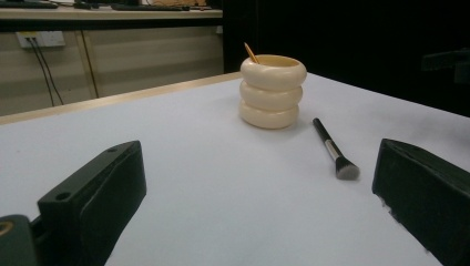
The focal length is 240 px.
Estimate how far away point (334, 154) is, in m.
0.312
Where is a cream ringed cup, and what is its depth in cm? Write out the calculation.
Pixel: (273, 92)
Endpoints: (240, 83), (302, 96)
Size in pixels = √((302 - 240)² + (96 - 83)²) = 63 px
True size ≈ 9.7 cm
Distance from the camera = focal length · true size / size in pixels = 240 · 9.7 / 63 = 37.0 cm
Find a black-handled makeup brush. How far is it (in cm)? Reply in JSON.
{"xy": [333, 149], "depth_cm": 32.1}
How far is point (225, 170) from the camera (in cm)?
28.7
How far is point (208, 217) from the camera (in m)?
0.224
